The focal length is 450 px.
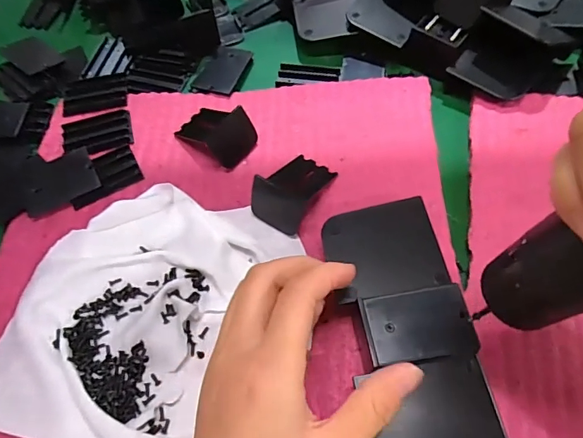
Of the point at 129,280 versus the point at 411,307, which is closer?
the point at 411,307

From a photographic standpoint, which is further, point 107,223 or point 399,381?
point 107,223

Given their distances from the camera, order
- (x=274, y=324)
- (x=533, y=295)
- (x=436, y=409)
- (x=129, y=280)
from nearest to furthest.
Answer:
(x=533, y=295) < (x=274, y=324) < (x=436, y=409) < (x=129, y=280)

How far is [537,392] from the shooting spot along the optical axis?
25.3 cm

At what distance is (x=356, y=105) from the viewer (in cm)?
35.4

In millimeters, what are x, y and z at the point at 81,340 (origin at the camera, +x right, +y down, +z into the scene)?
(-130, 75, 276)

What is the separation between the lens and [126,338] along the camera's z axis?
27.9 cm

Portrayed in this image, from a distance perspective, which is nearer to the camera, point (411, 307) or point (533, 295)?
point (533, 295)

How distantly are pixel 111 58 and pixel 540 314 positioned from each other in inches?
15.26

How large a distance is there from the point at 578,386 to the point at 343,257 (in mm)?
149

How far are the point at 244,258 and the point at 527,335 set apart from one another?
0.179m

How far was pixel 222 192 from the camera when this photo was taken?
0.327 metres

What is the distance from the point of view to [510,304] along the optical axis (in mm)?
182

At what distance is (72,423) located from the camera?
10.04 inches

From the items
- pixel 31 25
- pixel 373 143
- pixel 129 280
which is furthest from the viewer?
pixel 31 25

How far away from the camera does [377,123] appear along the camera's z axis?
34.6 cm

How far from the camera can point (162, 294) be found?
0.951ft

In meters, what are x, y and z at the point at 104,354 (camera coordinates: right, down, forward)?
(-0.115, 0.083, 0.276)

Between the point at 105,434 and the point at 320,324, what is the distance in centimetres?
13.6

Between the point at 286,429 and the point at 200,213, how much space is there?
0.162 m

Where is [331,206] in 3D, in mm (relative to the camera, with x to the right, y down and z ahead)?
(28, -9, 314)

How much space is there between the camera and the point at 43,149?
1.159ft

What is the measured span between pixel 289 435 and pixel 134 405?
4.53 inches
